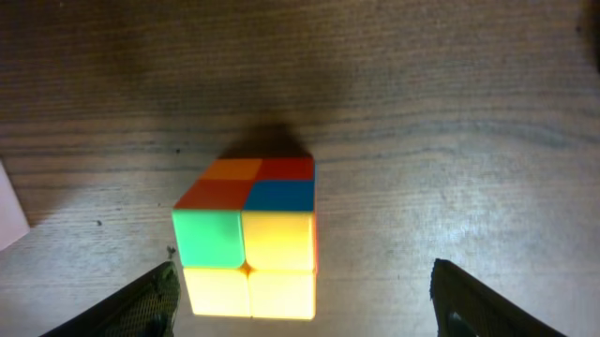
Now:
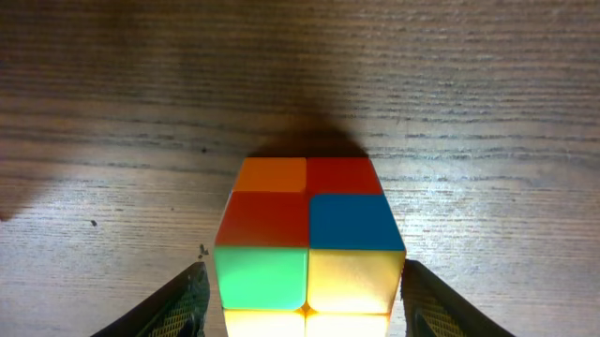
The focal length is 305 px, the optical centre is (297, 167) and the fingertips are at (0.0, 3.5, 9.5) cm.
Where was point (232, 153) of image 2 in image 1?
[200, 151]
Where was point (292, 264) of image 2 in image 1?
[230, 224]
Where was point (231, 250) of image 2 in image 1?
[183, 212]
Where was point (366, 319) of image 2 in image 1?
[296, 276]
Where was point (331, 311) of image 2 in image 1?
[267, 268]
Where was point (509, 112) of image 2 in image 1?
[416, 92]
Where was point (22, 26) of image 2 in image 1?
[43, 69]
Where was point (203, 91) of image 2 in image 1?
[172, 103]
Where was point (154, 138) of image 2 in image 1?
[139, 144]
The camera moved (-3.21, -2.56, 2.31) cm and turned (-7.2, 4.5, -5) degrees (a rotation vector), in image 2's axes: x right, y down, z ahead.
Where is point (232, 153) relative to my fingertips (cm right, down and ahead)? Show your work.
Match in image 1: (200, 151)
Lens distortion: small
With the camera's turn undone = (200, 151) rotated by (7.2, -4.5, 5) degrees = (175, 101)
Parallax in x = 175 - 232 = -57 px
Pixels from centre = 175 - 297 = -122 px
Depth = (focal length * move right - pixels from centre * move ahead) / parallax = (305 * (-3.21) - (-122) * 2.31) / (-57) = (-979.05 - (-281.82)) / (-57) = -697.23 / (-57) = 12.2 cm
Right of the camera = (x - centre x) * depth / focal length = (232 - 297) * 12.2 / 305 = -2.6 cm
Down from the camera = (y - centre y) * depth / focal length = (153 - 167) * 12.2 / 305 = -0.6 cm
From the fingertips = (right, down, depth) - fingertips = (-2.6, -0.6, 12.2) - (0.0, 3.5, 9.5) = (-2.6, -4.1, 2.7) cm
Between the fingers? no
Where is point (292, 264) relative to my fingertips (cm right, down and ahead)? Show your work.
Match in image 1: (230, 224)
Lens distortion: small
With the camera's turn undone = (230, 224) rotated by (7.2, -4.5, 5) degrees = (202, 179)
Parallax in x = 202 - 292 = -90 px
Pixels from centre = 202 - 297 = -95 px
Depth = (focal length * move right - pixels from centre * move ahead) / parallax = (305 * (-3.21) - (-95) * 2.31) / (-90) = (-979.05 - (-219.45)) / (-90) = -759.6 / (-90) = 8.4 cm
Right of the camera = (x - centre x) * depth / focal length = (292 - 297) * 8.4 / 305 = -0.1 cm
Down from the camera = (y - centre y) * depth / focal length = (264 - 167) * 8.4 / 305 = 2.7 cm
From the fingertips = (right, down, depth) - fingertips = (-0.1, 2.7, 8.4) - (0.0, 3.5, 9.5) = (-0.1, -0.8, -1.1) cm
Between the fingers? maybe
